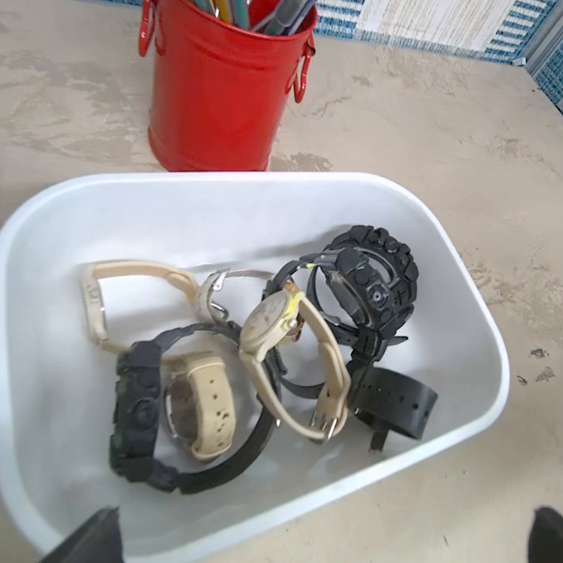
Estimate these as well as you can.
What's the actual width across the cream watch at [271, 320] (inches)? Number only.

1.8

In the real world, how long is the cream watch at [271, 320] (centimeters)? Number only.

7.2

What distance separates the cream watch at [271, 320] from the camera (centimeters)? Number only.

19.1

